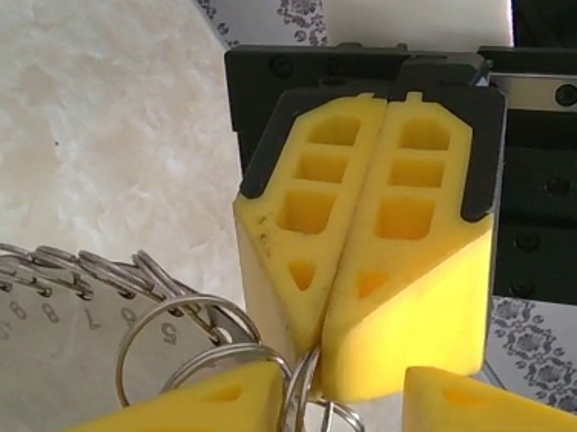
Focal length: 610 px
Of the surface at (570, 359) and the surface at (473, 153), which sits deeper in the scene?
The surface at (570, 359)

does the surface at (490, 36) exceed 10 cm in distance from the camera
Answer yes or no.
Yes

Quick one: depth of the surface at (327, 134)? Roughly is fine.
13 cm

